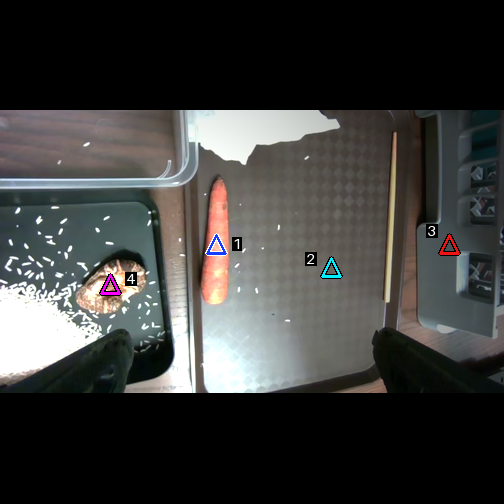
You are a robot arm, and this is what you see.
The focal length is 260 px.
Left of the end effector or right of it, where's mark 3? right
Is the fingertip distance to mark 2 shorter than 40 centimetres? Yes.
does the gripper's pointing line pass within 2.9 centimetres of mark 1 No.
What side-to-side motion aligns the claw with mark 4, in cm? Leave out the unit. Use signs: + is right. -14.2
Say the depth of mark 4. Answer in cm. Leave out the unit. 25.1
